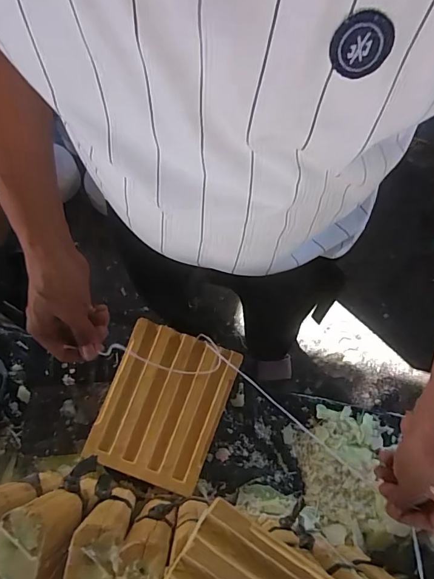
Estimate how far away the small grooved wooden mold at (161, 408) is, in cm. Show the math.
Opposite edges: (189, 335), (135, 478)
True span: about 22.3 cm
Span in pixels = sqrt((189 - 135)^2 + (478 - 335)^2) = 153 px
Focal length: about 390 px
Depth = focal length * true span / span in pixels = 390 * 22.3 / 153 = 56.8 cm
